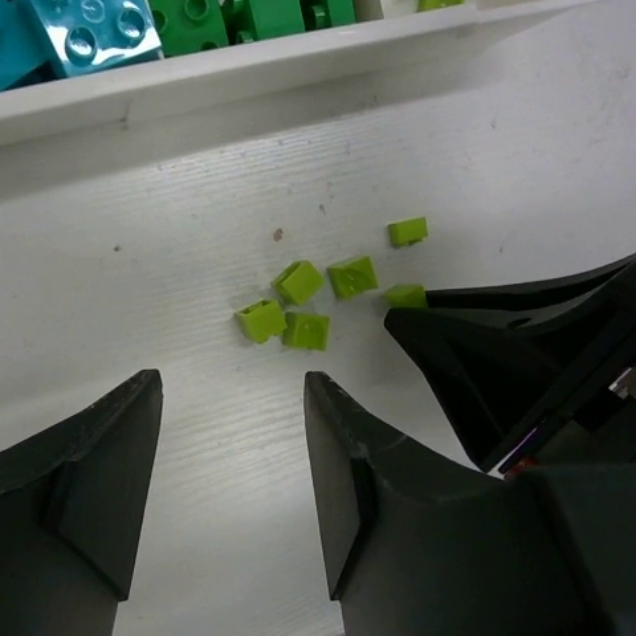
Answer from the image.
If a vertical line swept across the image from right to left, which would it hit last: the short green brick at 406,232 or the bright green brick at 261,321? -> The bright green brick
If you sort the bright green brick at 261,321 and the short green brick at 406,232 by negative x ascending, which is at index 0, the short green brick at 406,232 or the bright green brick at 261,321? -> The short green brick
